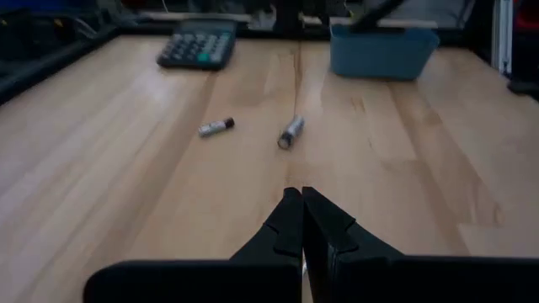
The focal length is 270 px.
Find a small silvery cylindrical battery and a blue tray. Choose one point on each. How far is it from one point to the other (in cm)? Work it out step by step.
Small silvery cylindrical battery: at (290, 134), depth ≈ 29.4 cm
Blue tray: at (371, 55), depth ≈ 39.7 cm
Difference across the image ≈ 17.6 cm
Depth difference = 39.7 − 29.4 = 10.3 cm
Distance = √(difference across the image² + depth difference²) = √(17.6² + 10.3²) = 20.4 cm
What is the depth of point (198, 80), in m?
0.421
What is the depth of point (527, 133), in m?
0.319
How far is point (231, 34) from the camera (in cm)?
50.2
